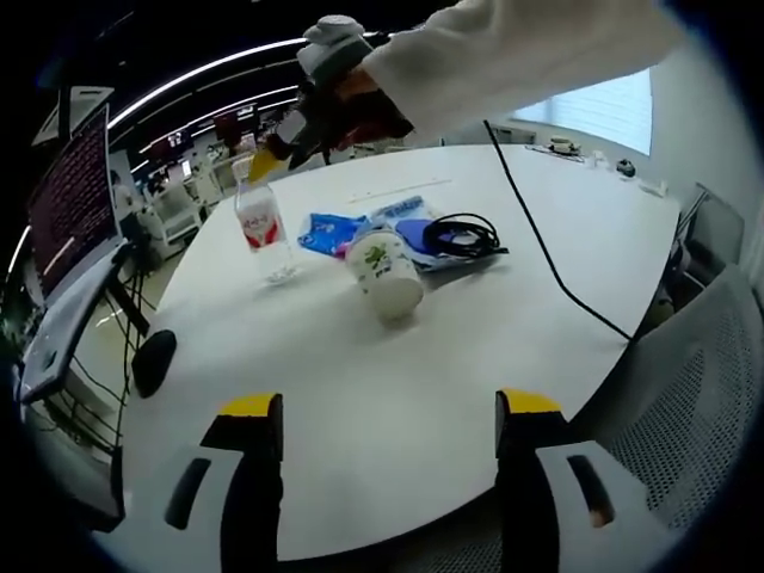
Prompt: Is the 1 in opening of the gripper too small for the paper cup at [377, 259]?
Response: yes

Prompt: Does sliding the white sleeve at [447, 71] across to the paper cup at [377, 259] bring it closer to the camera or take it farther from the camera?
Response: farther

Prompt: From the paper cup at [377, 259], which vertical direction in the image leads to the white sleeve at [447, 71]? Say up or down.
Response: up

